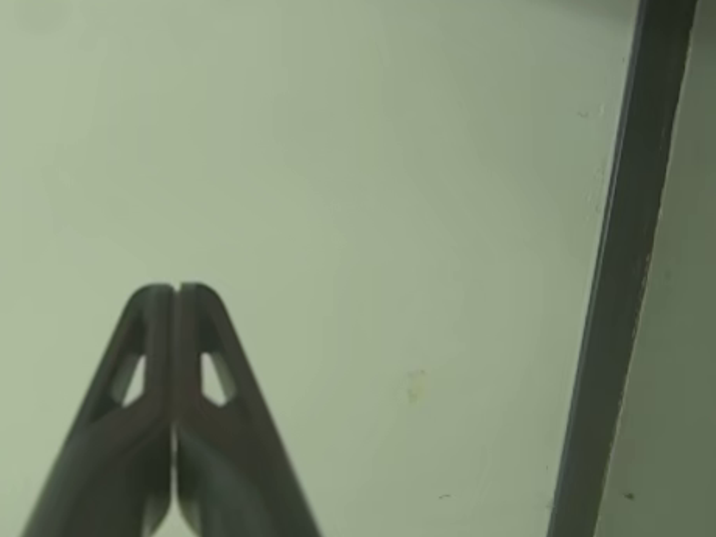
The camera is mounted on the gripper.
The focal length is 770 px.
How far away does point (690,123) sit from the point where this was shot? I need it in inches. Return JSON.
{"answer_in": 26.4}
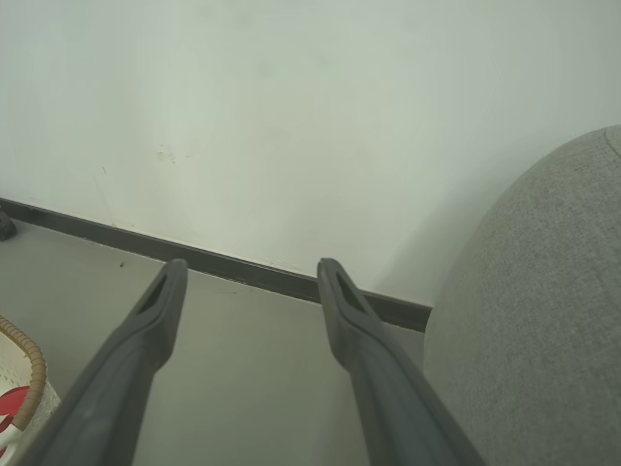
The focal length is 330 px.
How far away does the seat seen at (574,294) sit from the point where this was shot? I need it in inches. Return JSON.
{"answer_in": 6.3}
